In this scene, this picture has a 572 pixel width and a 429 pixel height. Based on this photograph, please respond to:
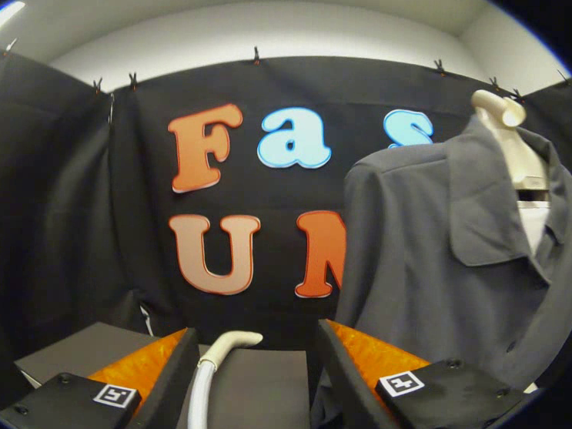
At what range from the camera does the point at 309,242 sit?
0.83 m

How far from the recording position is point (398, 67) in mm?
858

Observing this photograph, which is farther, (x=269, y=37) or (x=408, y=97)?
(x=269, y=37)

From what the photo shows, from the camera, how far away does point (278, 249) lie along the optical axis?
0.83 metres

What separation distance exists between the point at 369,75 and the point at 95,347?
1334 millimetres

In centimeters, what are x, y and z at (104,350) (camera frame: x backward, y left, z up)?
(-34.1, 35.8, -32.3)

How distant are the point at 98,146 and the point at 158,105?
32.0 cm

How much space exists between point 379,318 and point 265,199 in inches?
26.91

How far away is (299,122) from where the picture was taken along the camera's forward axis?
2.754 ft

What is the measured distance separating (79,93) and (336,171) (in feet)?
3.42

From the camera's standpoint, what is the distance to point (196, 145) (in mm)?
829

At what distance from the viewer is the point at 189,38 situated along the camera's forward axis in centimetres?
111.6

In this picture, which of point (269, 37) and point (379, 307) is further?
point (269, 37)

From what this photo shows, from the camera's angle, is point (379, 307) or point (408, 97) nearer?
point (379, 307)

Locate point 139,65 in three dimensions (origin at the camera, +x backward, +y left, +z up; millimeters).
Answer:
(-1081, 840, 1063)

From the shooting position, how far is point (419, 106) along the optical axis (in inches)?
32.86

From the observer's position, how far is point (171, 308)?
84.1 cm

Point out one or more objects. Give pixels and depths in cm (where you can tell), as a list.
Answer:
- grey jacket (444, 256): 19.4 cm
- grey tabletop (259, 394): 29.6 cm
- cream mannequin torso (502, 125)
- black cloth wall (5, 225)
